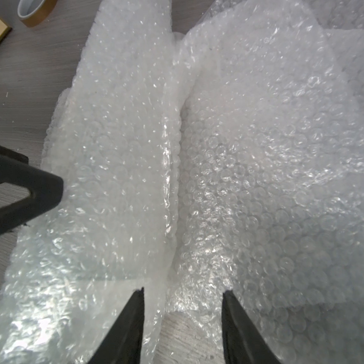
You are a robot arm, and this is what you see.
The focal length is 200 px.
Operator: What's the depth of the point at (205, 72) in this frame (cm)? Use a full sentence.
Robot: The camera sees the point at (205, 72) at a depth of 19.4 cm.
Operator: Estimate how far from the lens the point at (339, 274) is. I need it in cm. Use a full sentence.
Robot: From where the picture was taken, the point at (339, 274) is about 12.6 cm away.
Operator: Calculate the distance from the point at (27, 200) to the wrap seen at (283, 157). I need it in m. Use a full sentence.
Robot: Taking depth into account, the point at (27, 200) and the wrap seen at (283, 157) are 0.161 m apart.
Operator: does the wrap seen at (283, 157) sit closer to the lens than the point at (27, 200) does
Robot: No
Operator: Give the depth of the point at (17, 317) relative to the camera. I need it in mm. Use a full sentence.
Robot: The range from the camera to the point at (17, 317) is 100 mm.
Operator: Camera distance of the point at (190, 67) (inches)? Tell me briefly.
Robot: The point at (190, 67) sits 7.7 in from the camera.
